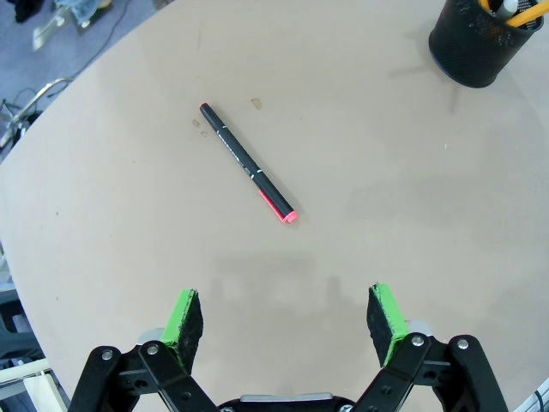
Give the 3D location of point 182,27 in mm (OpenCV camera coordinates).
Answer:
(-101, -200, 290)

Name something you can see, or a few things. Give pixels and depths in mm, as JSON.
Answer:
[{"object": "pen", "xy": [248, 163], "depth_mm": 251}, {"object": "holder", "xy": [480, 39], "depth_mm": 175}]

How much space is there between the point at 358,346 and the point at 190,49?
1.056 ft

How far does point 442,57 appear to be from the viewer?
23.3cm

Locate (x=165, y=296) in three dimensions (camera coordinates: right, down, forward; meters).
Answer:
(-0.096, 0.076, 0.258)

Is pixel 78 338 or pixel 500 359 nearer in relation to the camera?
pixel 500 359

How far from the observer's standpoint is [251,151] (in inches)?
10.27

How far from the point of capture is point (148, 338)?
0.349 ft

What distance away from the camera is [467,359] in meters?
0.081

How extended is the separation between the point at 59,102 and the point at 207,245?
0.894ft

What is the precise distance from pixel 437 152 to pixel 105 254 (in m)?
0.320

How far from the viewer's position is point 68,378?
266mm

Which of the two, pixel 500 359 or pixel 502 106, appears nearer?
pixel 500 359

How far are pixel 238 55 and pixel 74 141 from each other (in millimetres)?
206

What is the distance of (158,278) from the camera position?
10.27 inches

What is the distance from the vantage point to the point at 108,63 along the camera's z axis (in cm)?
30.0

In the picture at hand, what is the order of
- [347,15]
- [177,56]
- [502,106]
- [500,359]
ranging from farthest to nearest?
1. [177,56]
2. [347,15]
3. [502,106]
4. [500,359]

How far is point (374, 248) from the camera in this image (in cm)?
23.7
